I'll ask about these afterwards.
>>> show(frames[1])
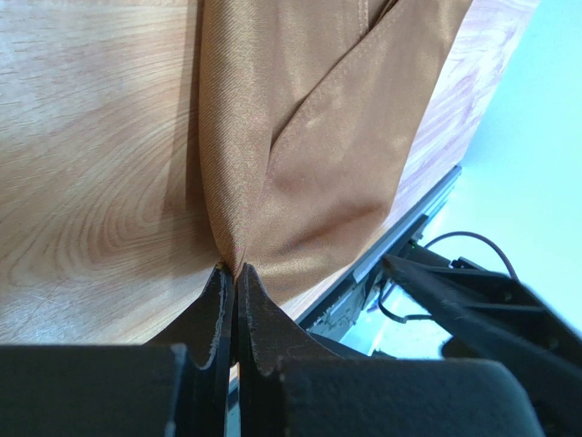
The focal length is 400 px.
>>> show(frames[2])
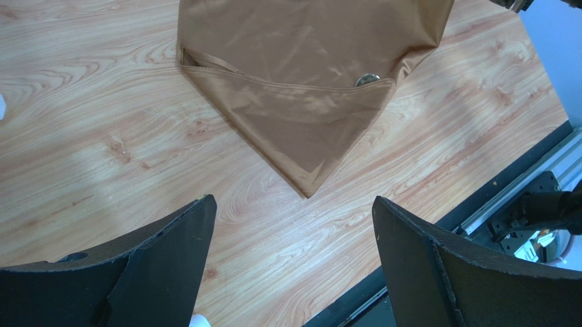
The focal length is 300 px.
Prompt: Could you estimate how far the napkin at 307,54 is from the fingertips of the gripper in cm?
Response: 32.6 centimetres

